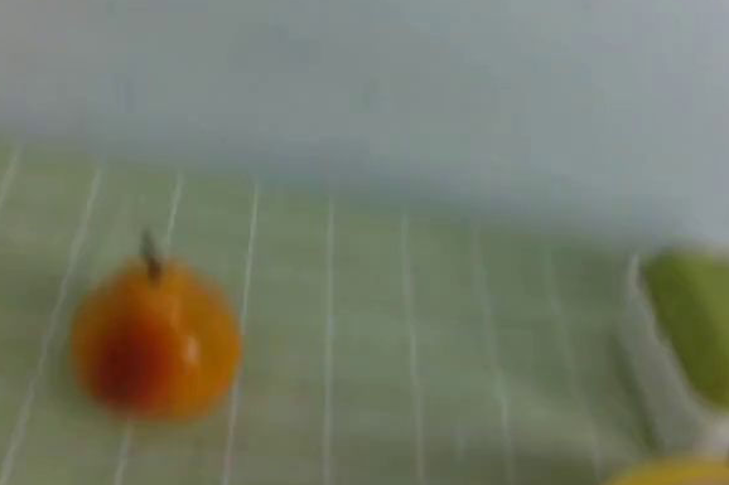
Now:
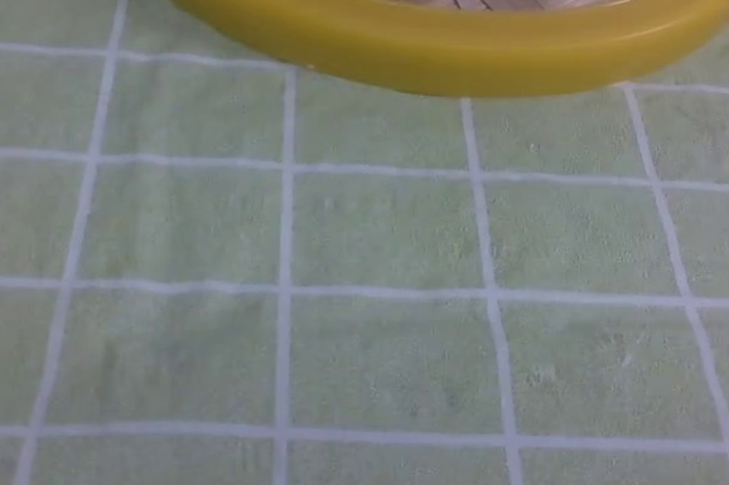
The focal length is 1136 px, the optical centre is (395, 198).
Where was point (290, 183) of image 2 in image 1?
out of view
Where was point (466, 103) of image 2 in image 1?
out of view
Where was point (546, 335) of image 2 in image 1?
out of view
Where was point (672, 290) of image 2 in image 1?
out of view
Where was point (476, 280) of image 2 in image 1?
out of view
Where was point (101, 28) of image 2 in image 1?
out of view
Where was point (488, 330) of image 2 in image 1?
out of view
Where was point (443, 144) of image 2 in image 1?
out of view
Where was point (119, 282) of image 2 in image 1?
out of view
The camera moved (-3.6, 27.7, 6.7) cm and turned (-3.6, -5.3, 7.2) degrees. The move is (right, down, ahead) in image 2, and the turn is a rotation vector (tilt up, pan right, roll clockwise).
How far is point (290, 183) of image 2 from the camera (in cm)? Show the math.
In image 1: out of view, so can't triangulate
Depth ≈ 27.5 cm
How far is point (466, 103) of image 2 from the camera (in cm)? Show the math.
In image 1: out of view, so can't triangulate
Depth ≈ 30.2 cm
